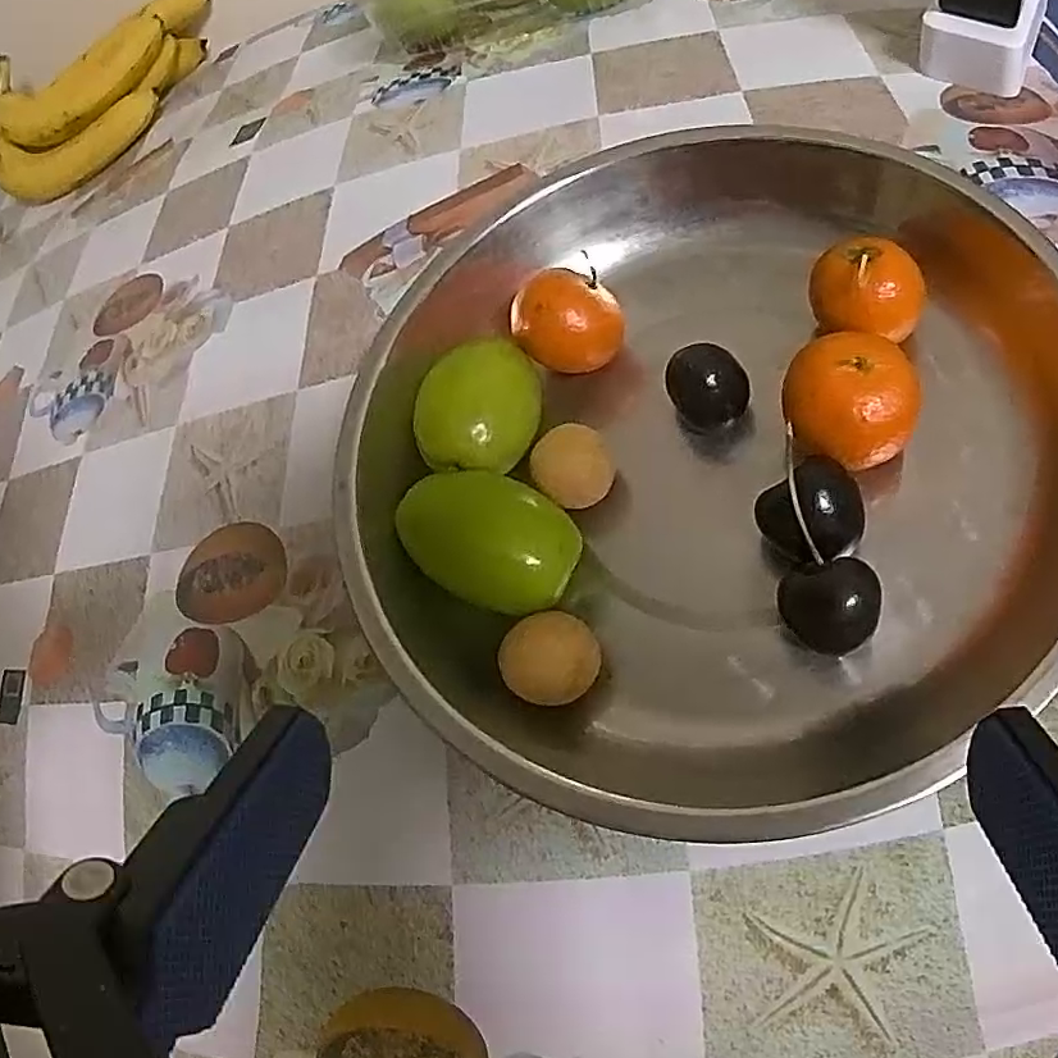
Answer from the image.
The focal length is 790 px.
Of the metal bowl at <714, 730> and the dark cherry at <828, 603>, the smaller one in real life is the dark cherry.
To reach the horizontal middle of the picture, the metal bowl at <714, 730> must slide left.
To get to the spot where the metal bowl at <714, 730> is, the dark cherry at <828, 603> should go, by the camera's axes, 0.027 metres to the left, 0.036 metres down and 0.012 metres forward.
